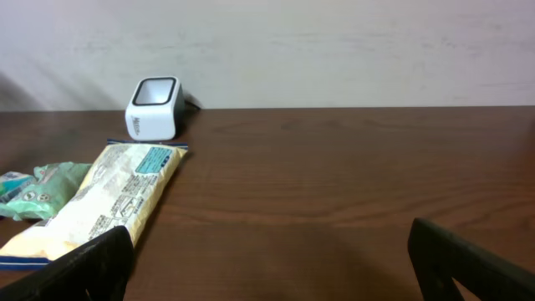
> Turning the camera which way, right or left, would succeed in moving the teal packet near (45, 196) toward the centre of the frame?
left
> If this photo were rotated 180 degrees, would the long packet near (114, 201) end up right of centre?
yes
